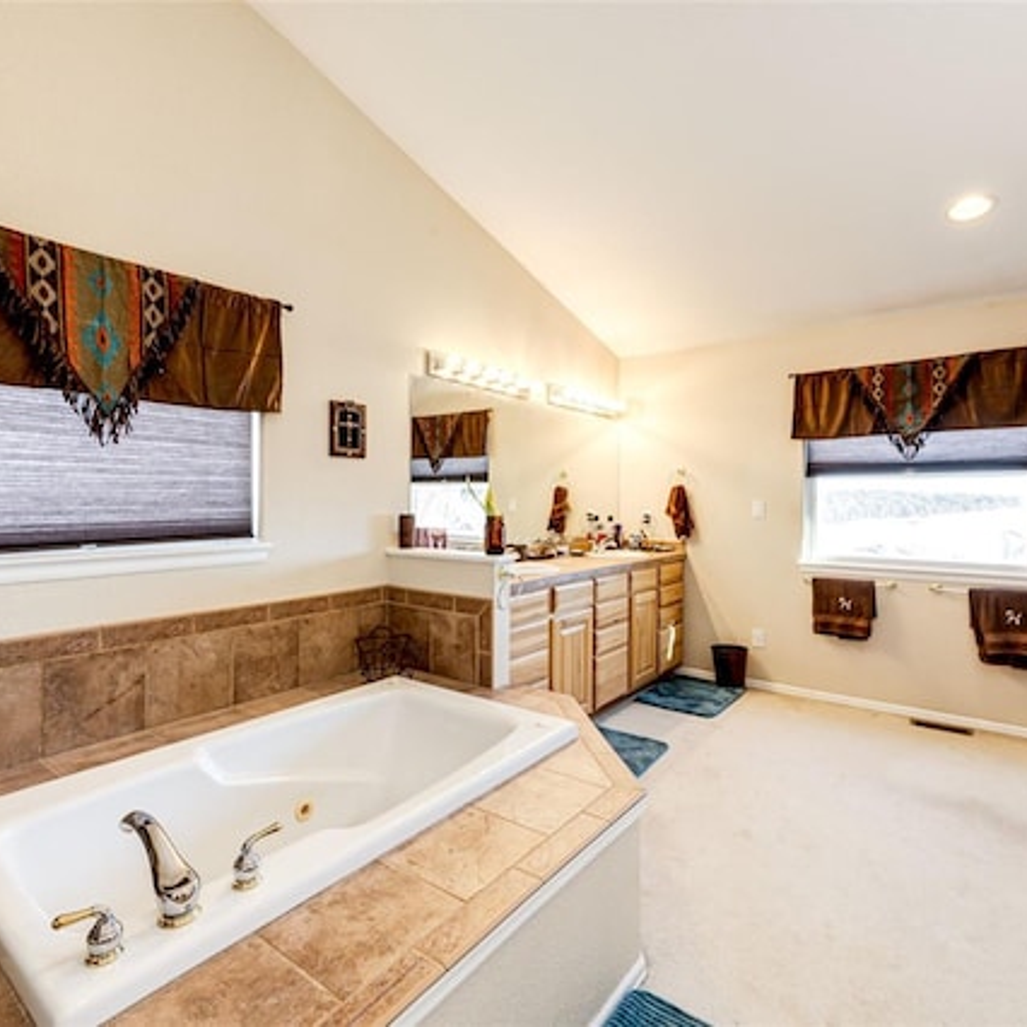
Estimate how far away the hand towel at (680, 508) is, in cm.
456.2
